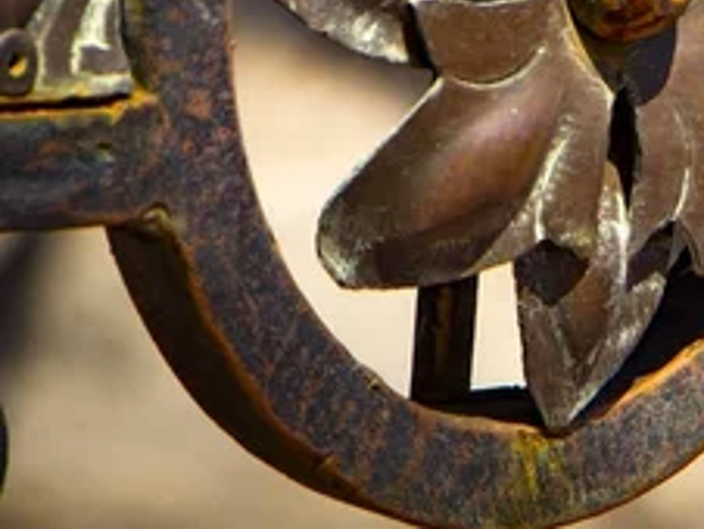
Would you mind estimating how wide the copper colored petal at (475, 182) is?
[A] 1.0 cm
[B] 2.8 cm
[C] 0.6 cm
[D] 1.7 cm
B
